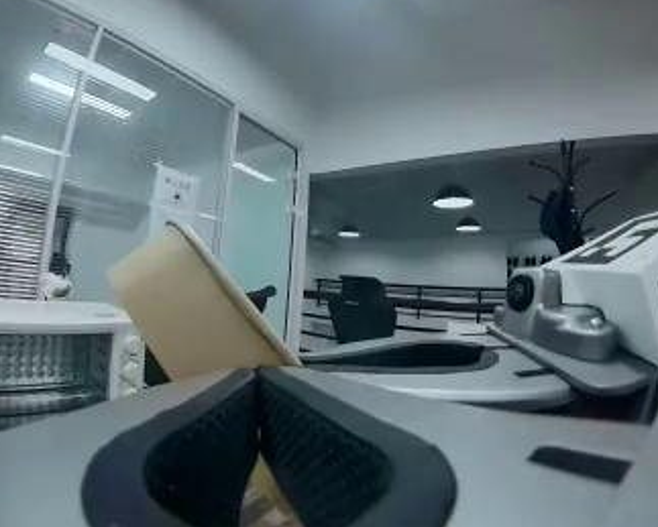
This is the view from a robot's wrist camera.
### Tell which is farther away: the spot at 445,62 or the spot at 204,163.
The spot at 445,62 lies farther out.

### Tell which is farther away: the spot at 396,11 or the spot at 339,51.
The spot at 339,51 lies farther out.

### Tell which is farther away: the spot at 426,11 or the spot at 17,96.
The spot at 426,11 lies farther out.

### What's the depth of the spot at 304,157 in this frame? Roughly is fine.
280 centimeters, roughly.

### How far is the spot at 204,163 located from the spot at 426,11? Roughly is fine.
218 centimeters or so.

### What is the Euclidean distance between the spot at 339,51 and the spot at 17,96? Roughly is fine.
Around 262 centimeters, point to point.

